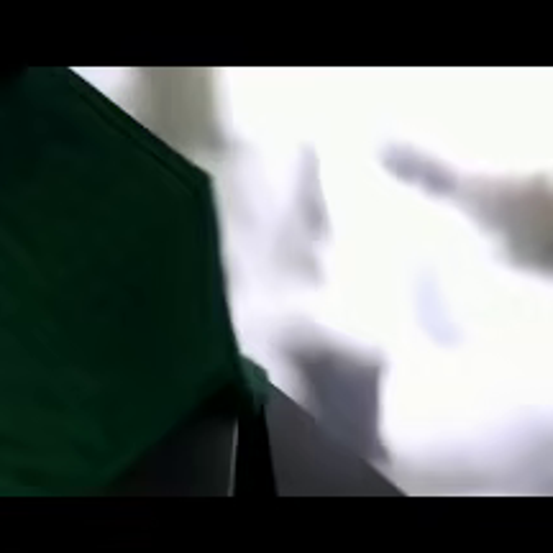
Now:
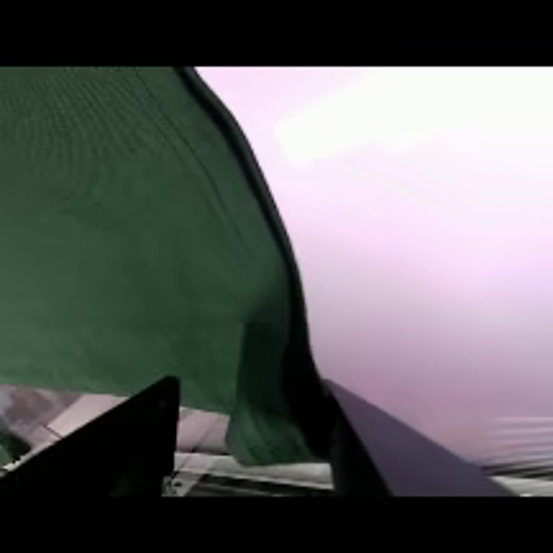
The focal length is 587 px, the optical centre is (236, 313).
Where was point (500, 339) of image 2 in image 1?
out of view
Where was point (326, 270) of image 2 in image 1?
out of view
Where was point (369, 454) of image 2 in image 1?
on the gripper
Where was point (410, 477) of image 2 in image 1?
on the gripper
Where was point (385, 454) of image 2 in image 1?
on the gripper
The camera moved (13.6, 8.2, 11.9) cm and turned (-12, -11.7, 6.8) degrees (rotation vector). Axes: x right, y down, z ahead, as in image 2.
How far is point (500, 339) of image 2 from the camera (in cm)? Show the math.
Same point in image 1: out of view, so can't triangulate
Depth ~ 12.8 cm
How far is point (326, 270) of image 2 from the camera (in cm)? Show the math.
Same point in image 1: out of view, so can't triangulate
Depth ~ 14.5 cm
